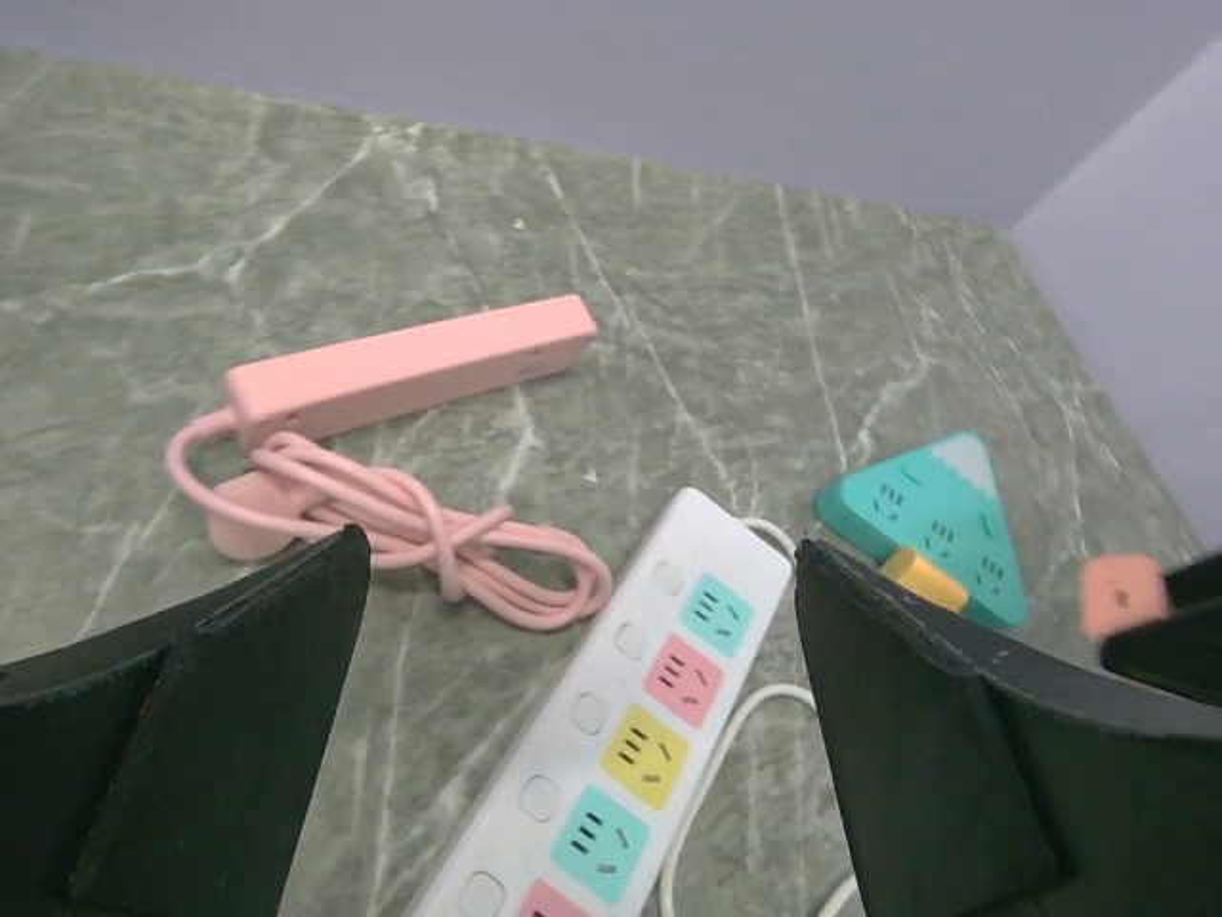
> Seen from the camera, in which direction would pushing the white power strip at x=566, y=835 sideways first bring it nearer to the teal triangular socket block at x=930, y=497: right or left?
right
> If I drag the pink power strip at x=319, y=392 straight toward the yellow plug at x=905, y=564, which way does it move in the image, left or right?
right
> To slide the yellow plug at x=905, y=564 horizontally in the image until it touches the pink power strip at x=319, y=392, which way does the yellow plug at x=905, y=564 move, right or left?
left
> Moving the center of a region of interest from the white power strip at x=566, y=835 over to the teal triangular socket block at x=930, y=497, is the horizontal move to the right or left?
right
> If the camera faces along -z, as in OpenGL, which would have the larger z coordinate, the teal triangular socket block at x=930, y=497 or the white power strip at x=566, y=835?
the white power strip
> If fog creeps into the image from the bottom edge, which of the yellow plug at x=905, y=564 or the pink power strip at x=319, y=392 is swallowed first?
the yellow plug
